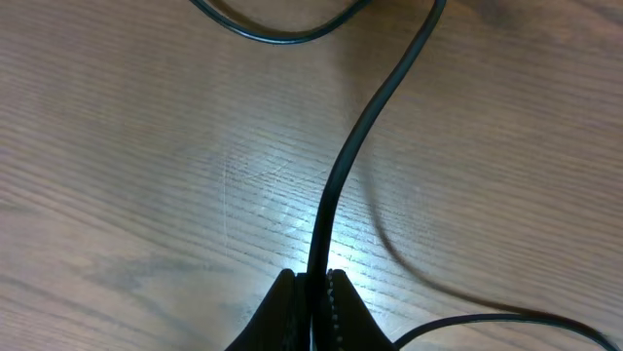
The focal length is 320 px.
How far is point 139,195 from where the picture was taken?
20.8cm

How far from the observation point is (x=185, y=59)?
7.10 inches

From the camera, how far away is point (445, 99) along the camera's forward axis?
0.171 metres

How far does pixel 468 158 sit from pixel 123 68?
0.208 m

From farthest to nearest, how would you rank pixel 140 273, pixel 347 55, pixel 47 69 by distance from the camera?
pixel 140 273 → pixel 47 69 → pixel 347 55

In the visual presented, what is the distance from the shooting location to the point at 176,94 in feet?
0.611

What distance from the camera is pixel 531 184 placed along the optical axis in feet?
0.583

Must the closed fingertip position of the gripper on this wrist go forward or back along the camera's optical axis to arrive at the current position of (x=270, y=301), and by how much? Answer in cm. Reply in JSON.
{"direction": "back", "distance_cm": 2.3}

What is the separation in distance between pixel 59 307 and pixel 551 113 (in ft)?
1.179

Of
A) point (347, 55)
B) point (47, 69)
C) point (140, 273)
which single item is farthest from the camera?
point (140, 273)

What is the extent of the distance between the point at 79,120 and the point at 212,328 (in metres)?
0.168

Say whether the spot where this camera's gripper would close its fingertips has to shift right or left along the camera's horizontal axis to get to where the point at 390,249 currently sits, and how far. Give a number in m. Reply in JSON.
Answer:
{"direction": "right", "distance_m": 0.049}

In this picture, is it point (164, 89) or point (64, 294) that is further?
point (64, 294)

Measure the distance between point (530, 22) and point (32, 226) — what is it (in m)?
0.337

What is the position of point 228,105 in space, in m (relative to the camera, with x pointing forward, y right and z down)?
(0.185, -0.050, -0.041)

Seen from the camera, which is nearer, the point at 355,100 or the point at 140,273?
the point at 355,100

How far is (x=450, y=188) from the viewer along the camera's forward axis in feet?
0.602

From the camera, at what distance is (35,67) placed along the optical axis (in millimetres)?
191

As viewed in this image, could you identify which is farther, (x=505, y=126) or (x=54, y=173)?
(x=54, y=173)

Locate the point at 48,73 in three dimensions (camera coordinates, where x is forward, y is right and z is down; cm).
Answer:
(19.2, -16.3, -6.3)

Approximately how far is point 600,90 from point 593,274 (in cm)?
10.9

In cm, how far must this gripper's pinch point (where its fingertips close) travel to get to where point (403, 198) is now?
11.0

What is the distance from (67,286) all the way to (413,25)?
29.6 centimetres

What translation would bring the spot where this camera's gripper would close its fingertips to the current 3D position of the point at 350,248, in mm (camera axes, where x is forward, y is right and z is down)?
(106, 25, 12)

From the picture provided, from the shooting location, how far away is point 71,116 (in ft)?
0.649

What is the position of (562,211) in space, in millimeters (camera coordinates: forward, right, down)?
(180, 143, 20)

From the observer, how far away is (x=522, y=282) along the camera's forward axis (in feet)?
0.638
